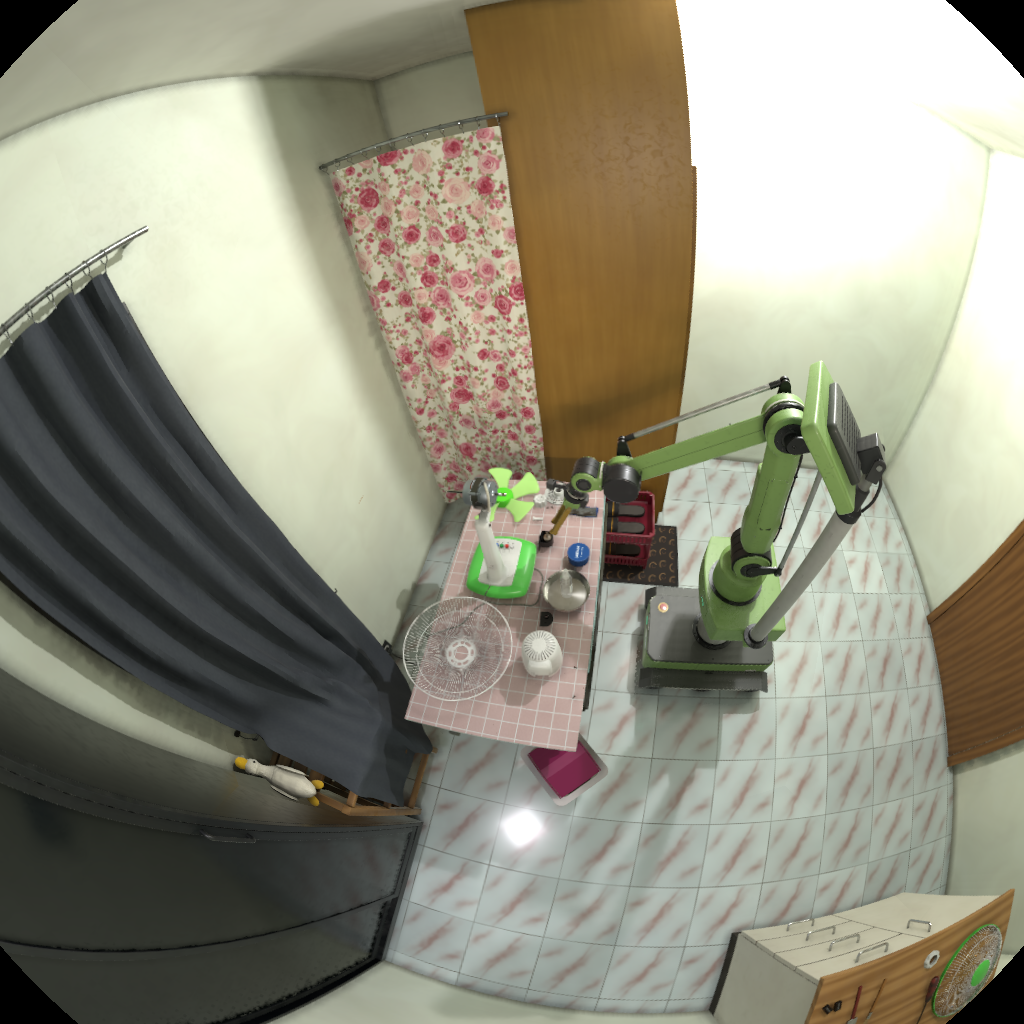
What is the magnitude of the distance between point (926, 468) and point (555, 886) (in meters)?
3.11

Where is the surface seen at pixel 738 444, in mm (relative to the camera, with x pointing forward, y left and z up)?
(865, -548, 163)

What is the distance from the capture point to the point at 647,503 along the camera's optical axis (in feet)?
6.80

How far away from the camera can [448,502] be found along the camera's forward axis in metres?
2.49

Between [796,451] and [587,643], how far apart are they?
31.52 inches

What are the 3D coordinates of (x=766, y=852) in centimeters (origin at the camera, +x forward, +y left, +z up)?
(104.3, -109.1, -146.0)

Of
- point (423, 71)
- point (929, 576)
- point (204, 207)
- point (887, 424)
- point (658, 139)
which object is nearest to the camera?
point (204, 207)

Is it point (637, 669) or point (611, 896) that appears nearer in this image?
point (611, 896)

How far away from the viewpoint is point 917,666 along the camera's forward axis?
51.85 inches

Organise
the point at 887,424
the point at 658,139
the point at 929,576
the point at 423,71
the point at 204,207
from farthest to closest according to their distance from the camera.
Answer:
the point at 887,424, the point at 929,576, the point at 423,71, the point at 658,139, the point at 204,207

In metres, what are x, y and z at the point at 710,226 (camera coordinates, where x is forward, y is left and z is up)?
(1.415, -0.938, 1.349)

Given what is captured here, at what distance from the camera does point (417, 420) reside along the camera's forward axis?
199.3cm

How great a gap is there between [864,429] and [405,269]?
2.86 m

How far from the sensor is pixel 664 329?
4.494 feet

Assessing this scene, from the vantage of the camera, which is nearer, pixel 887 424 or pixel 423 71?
pixel 423 71

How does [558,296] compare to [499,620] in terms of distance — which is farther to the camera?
[558,296]

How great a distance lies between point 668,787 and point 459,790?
0.91 meters

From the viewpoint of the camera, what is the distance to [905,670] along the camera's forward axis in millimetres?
1335

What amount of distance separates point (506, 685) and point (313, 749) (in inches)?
26.39

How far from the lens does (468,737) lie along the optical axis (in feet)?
5.42

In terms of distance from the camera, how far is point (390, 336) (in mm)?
1619

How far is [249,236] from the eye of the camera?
854 mm

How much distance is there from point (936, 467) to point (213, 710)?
11.938ft
